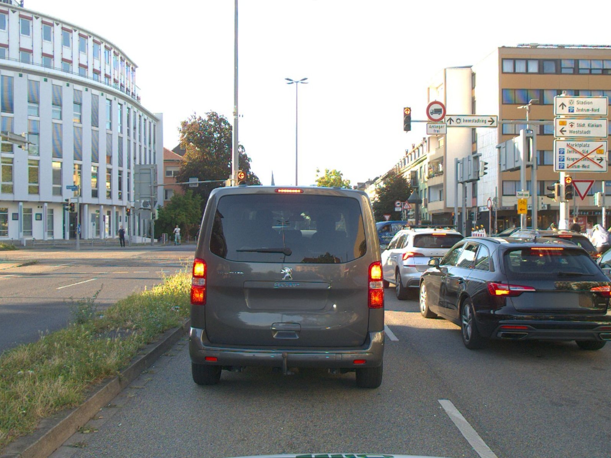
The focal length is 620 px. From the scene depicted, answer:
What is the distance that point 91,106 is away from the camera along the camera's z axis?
64.9 m

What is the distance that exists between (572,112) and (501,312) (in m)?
17.3

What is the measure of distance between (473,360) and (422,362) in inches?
25.0

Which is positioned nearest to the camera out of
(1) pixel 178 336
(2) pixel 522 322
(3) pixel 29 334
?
(2) pixel 522 322

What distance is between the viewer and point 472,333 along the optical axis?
814 centimetres

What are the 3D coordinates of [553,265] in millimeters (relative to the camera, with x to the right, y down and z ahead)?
(3127, 440, 7744)

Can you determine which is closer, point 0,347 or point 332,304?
point 332,304

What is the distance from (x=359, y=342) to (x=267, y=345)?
82 centimetres

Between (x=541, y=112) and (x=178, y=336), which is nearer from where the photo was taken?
(x=178, y=336)

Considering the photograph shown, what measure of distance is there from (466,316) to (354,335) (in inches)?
137

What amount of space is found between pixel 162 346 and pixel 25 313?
5.10 metres

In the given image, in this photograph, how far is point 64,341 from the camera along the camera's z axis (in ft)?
23.4

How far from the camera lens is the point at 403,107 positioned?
2213 cm

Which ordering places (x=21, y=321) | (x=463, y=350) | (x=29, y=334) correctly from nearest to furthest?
(x=463, y=350), (x=29, y=334), (x=21, y=321)

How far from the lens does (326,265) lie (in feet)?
18.0

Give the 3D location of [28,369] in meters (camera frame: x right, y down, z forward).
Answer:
(-2.55, 1.23, 5.73)

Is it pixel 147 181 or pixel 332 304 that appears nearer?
pixel 332 304

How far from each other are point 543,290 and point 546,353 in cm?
78

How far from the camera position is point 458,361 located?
7.26 meters

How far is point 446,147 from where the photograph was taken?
66839 mm

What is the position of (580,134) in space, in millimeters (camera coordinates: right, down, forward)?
(9999, -3281, 22262)

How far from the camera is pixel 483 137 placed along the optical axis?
63373 millimetres

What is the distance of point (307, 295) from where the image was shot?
17.9 feet
